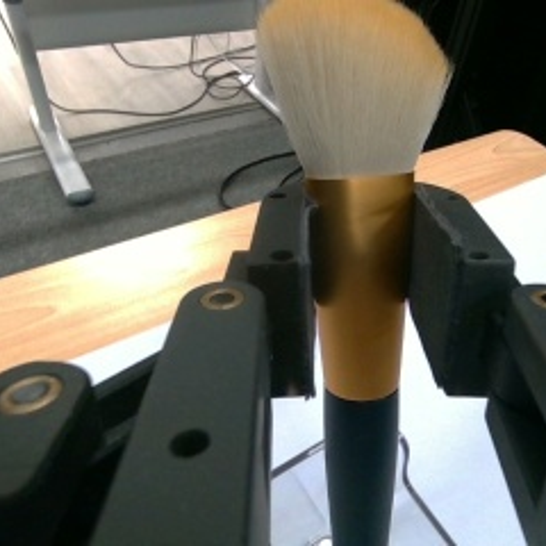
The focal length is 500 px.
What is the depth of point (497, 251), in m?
0.085
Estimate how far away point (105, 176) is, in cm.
143.7
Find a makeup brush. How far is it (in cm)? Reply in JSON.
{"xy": [351, 53], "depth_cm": 9.2}
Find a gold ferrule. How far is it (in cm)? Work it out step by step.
Pixel: (362, 212)
Edges: (359, 179), (374, 399)
Span in pixels = √((374 − 359)² + (399 − 179)²) = 221 px
True span ≈ 4.7 cm
Distance from the camera = focal length × true span / span in pixels = 500 × 4.7 / 221 = 10.6 cm
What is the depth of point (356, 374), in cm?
10.7
